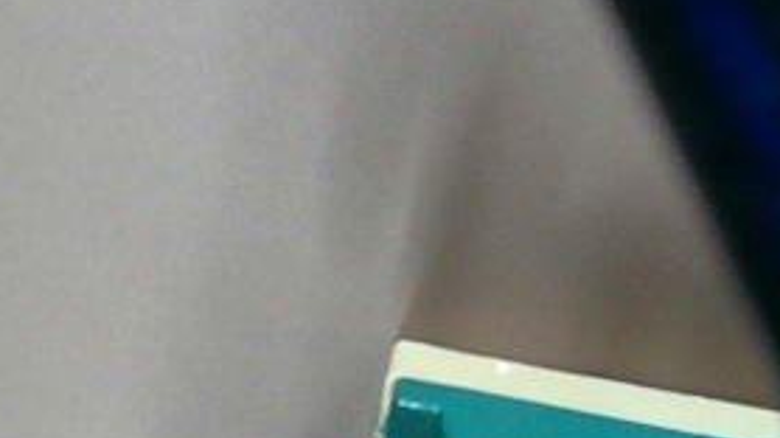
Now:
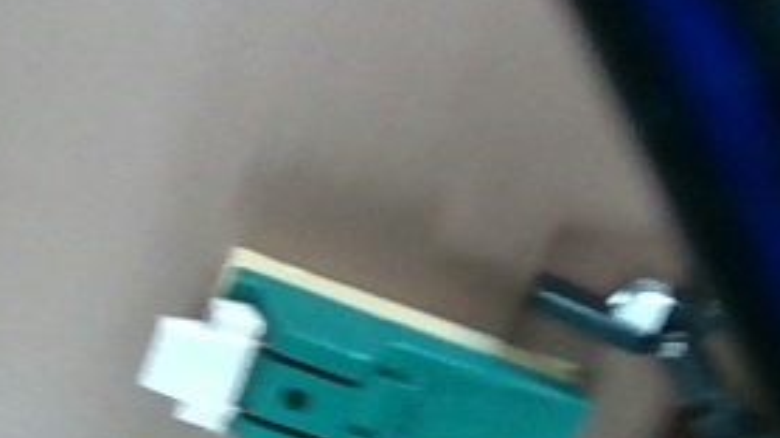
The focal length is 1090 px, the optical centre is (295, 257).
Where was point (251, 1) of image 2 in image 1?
out of view
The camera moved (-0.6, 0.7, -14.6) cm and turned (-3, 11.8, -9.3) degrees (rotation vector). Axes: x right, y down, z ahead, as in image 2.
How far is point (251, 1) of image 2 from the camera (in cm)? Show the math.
Same point in image 1: out of view, so can't triangulate
Estimated depth: about 32.0 cm
